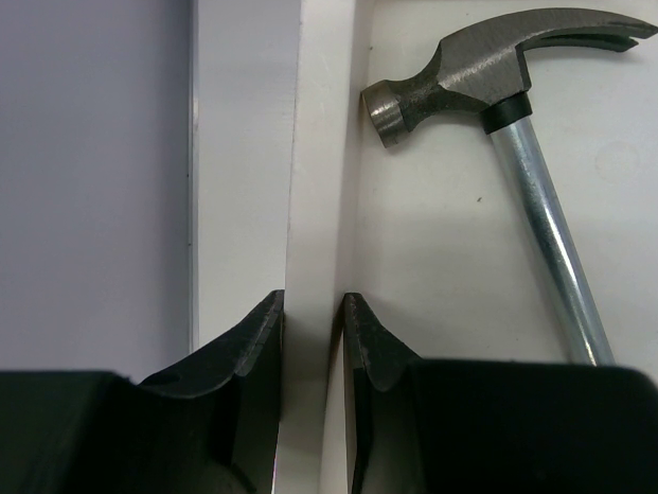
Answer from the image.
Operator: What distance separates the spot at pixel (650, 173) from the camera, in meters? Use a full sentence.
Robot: The spot at pixel (650, 173) appears at a camera distance of 0.128 m.
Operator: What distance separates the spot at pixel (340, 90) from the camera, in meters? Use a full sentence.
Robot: The spot at pixel (340, 90) appears at a camera distance of 0.106 m.
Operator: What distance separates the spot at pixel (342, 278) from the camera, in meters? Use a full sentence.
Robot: The spot at pixel (342, 278) appears at a camera distance of 0.127 m.
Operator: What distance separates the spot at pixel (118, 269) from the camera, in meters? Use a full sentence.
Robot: The spot at pixel (118, 269) appears at a camera distance of 0.366 m.
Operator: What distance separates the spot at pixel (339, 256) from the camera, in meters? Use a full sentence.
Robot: The spot at pixel (339, 256) appears at a camera distance of 0.118 m.
